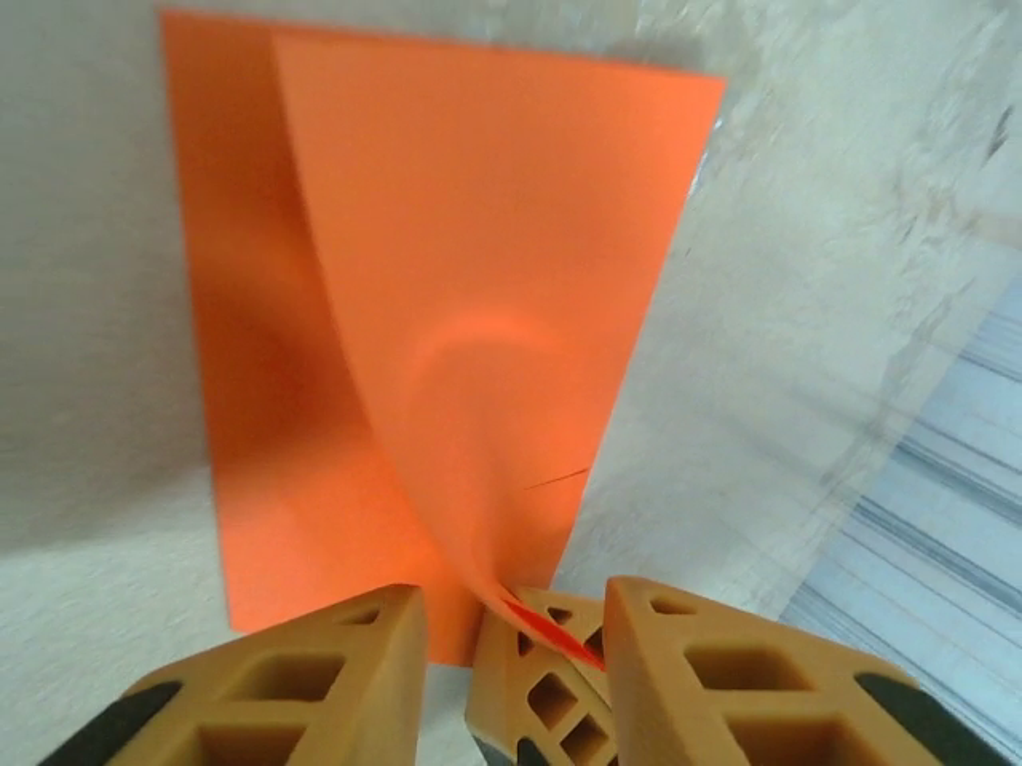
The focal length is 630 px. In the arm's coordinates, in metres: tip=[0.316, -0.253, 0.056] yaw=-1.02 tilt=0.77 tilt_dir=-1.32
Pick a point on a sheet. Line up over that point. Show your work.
Sheet: pixel (481, 288)
Going straight down, the gripper lands at: (370, 470)
Offset right in the image: about 0.025 m
Offset up in the image: about 0.031 m
Image right, in the arm's axes = (cos(yaw), sin(yaw)) = (cos(-1.02), sin(-1.02)) = (0.523, -0.852)
Image up, in the arm's axes = (-sin(yaw), cos(yaw)) = (0.852, 0.523)
Move = offset right * image right + offset up * image up = 0.025 * (0.523, -0.852) + 0.031 * (0.852, 0.523) = (0.039, -0.005) m
New position = tip + move = (0.316, -0.253) + (0.039, -0.005) = (0.355, -0.258) m
Length of the move = sqrt(0.039^2 + (-0.005)^2) = 0.039 m
Lined up to begin with (within 0.02 m)? 0.039 >= 0.02, so no
